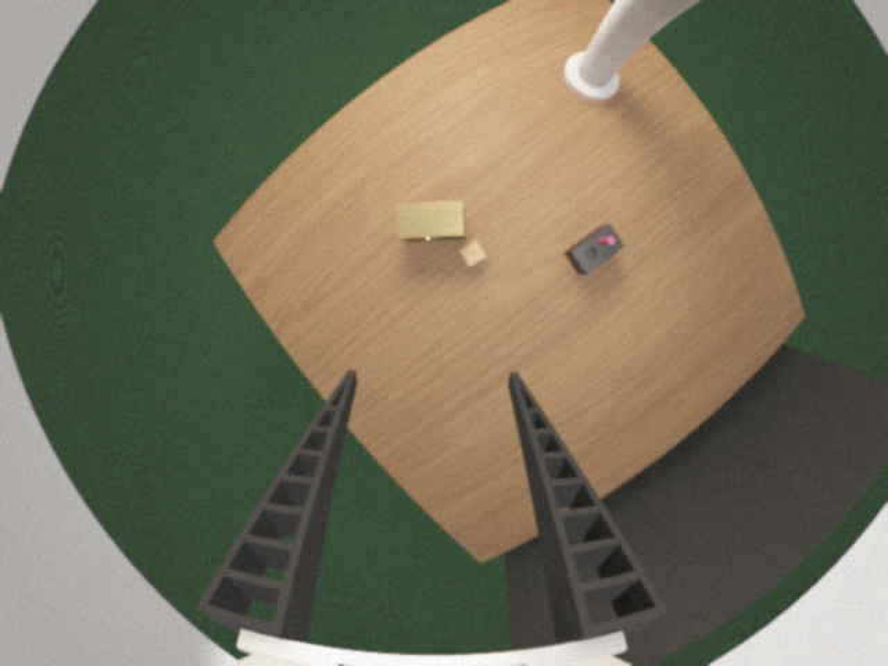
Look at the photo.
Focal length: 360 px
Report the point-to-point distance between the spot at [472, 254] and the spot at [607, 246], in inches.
7 inches
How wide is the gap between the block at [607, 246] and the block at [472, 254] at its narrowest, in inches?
5 inches
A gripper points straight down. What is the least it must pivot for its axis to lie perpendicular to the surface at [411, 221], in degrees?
0°
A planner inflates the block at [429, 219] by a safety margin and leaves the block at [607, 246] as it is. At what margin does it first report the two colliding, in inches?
6 inches
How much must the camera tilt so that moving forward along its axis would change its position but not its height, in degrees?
78°
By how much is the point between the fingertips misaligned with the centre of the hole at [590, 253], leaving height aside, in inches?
7 inches
